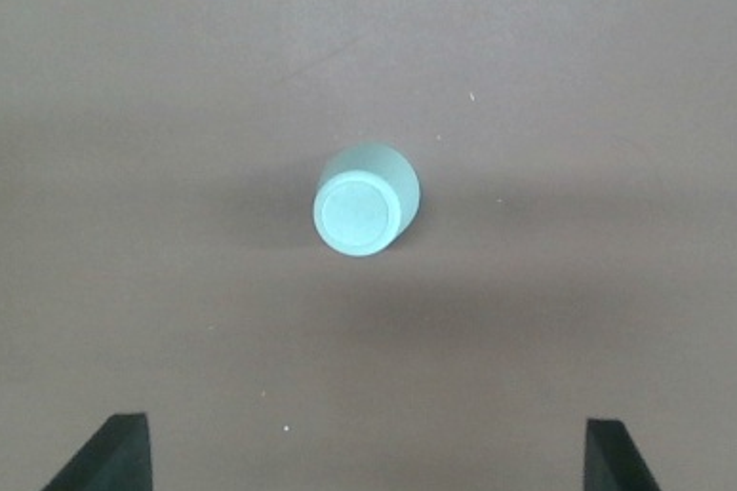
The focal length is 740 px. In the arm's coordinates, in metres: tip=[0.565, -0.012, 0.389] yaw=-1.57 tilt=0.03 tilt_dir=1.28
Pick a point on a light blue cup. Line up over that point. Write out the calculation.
Light blue cup: at (366, 204)
Where the gripper would land: (420, 192)
Error right in the image: about -0.032 m
Error up in the image: about 0.004 m
Image right, in the arm's axes = (cos(yaw), sin(yaw)) = (cos(-1.57), sin(-1.57)) = (0.001, -1.000)
Image up, in the arm's axes = (-sin(yaw), cos(yaw)) = (1.000, 0.001)
Move = error right * image right + error up * image up = -0.032 * (0.001, -1.000) + 0.004 * (1.000, 0.001) = (0.004, 0.032) m
Target = tip + move = (0.565, -0.012) + (0.004, 0.032) = (0.569, 0.020) m
Length of the move = sqrt(0.004^2 + 0.032^2) = 0.032 m
Lined up before moving (within 0.02 m)? 0.032 >= 0.02, so no
